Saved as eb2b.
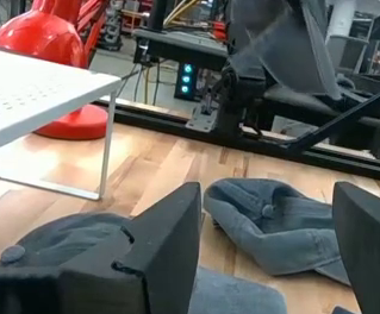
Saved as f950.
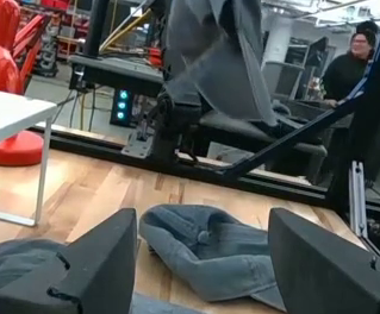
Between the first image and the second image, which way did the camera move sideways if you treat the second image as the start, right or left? left
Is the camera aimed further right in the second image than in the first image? yes
